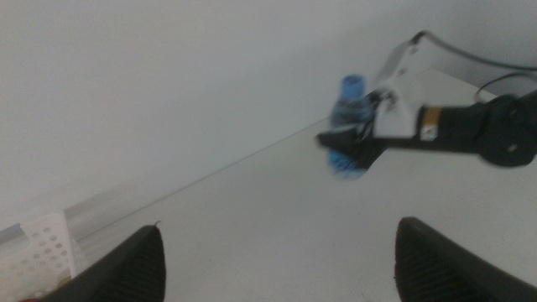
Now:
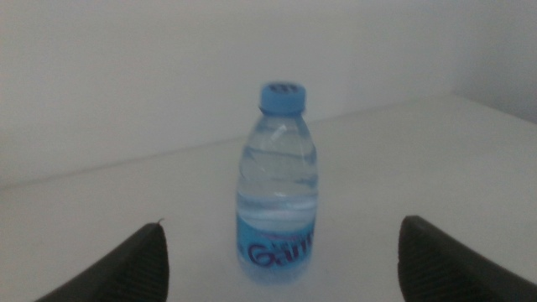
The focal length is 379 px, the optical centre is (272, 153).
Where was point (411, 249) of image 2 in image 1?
on the gripper
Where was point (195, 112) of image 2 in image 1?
[237, 139]
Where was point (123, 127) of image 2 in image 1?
[196, 162]
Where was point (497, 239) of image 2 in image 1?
[442, 202]
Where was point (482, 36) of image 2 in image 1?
[451, 13]
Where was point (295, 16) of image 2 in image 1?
[294, 58]
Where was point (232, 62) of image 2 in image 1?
[256, 102]
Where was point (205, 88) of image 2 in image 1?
[242, 123]
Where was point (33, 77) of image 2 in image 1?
[140, 151]
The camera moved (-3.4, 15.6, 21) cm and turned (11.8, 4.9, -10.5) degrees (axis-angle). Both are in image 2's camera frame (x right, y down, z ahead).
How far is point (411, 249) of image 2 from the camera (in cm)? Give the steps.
In image 1: it moves with the camera, so can't triangulate
Estimated depth ≈ 10.8 cm
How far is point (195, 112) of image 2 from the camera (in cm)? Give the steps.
In image 1: (237, 139)
Lens distortion: small
With the camera's turn undone = (237, 139) rotated by (-11.8, -4.9, 10.5) degrees = (199, 208)
Parallax in y = 208 - 112 = 96 px
Pixels from centre = 208 - 153 = 55 px
Depth = (focal length · move down - pixels from centre · move ahead) / parallax = (379 · 15.6 - 55 · 21) / 96 = (5912.4 - 1155) / 96 = 4757.4 / 96 = 49.6 cm
